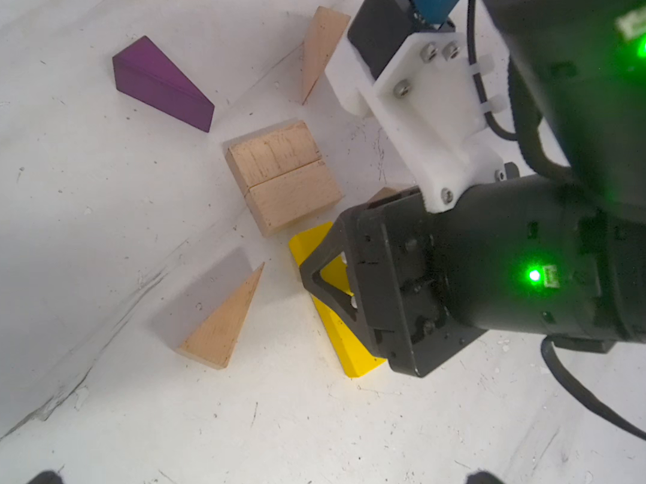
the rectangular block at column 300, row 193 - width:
3 cm.
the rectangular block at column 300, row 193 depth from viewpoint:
26 cm.
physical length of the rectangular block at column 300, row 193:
6 cm.
